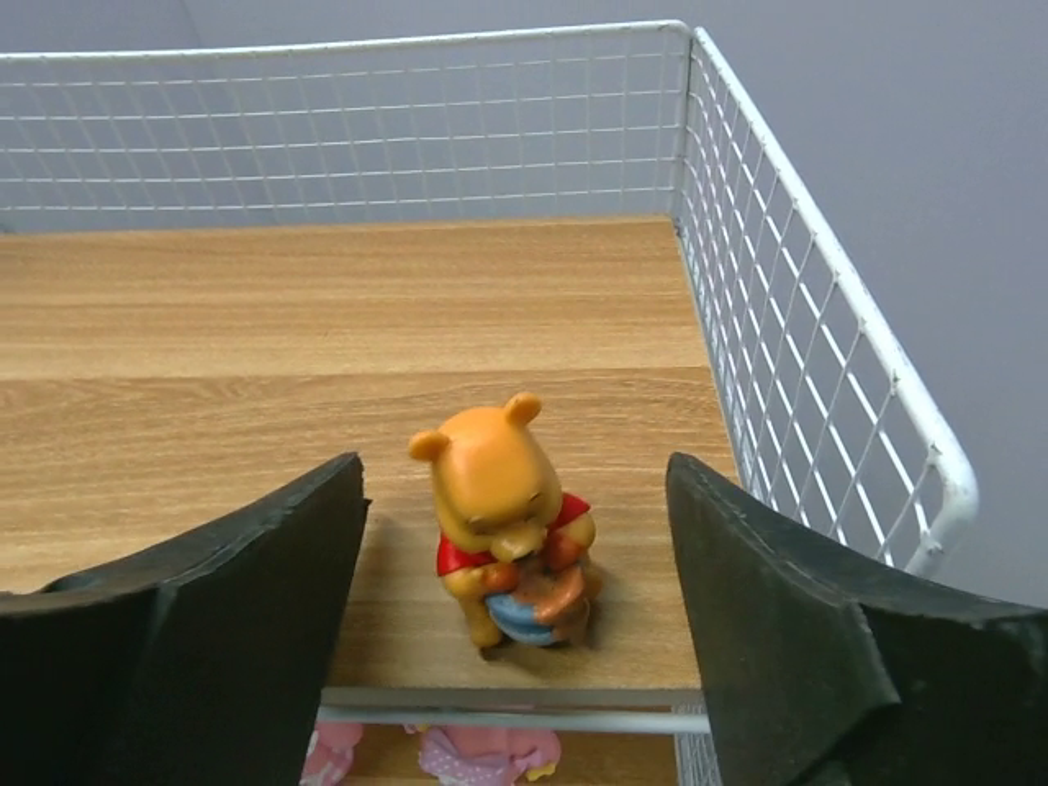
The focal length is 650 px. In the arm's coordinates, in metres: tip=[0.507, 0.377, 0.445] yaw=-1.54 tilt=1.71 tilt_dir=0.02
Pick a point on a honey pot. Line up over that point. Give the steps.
Honey pot: pixel (523, 621)
Going straight down, the gripper lands at: (553, 743)
Error right in the picture ≈ 0.003 m
Error up in the picture ≈ -0.039 m (measured parallel to the ground, though from here the point appears above the landing spot)
Picture right, in the arm's axes = (cos(yaw), sin(yaw)) = (cos(-1.54), sin(-1.54)) = (0.031, -1.000)
Picture up, in the arm's axes = (-sin(yaw), cos(yaw)) = (1.000, 0.031)
Move = error right * picture right + error up * picture up = 0.003 * (0.031, -1.000) + (-0.039) * (1.000, 0.031) = (-0.039, -0.004) m
Target = tip + move = (0.507, 0.377) + (-0.039, -0.004) = (0.468, 0.373) m
Distance to move = sqrt((-0.039)^2 + (-0.004)^2) = 0.039 m
Lined up to begin with (within 0.02 m)? 0.039 >= 0.02, so no
